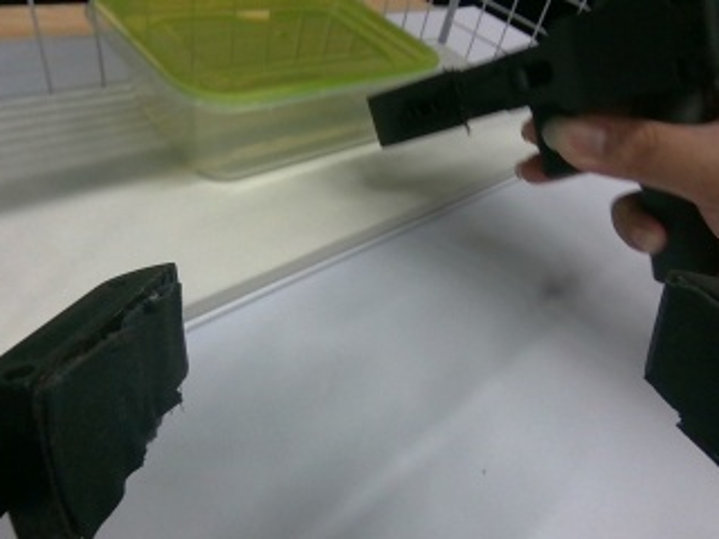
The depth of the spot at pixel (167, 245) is 19.6 cm.
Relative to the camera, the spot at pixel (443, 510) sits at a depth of 16.1 cm.
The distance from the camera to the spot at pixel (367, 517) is 15.4 cm.
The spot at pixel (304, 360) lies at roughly 18.9 cm from the camera.
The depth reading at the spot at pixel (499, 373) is 20.5 cm.
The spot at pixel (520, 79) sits 16.8 cm from the camera.
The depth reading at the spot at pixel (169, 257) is 19.2 cm.
